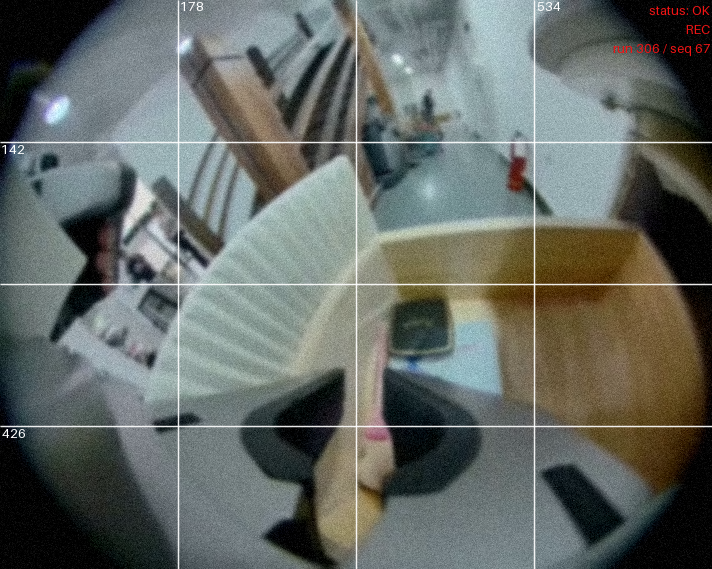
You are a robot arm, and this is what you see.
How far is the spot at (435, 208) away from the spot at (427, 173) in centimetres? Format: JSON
{"result_cm": 84.0}

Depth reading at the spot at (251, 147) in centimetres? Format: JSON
{"result_cm": 41.3}

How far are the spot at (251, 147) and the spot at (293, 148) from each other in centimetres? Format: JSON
{"result_cm": 15.6}

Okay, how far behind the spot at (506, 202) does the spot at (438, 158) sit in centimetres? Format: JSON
{"result_cm": 93.9}

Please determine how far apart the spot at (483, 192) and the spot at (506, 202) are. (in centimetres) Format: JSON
{"result_cm": 24.3}

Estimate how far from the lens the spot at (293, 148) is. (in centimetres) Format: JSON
{"result_cm": 50.7}

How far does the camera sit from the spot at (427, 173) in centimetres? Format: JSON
{"result_cm": 167.6}

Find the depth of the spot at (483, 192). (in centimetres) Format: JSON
{"result_cm": 114.6}

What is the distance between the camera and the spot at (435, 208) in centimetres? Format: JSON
{"result_cm": 122.7}

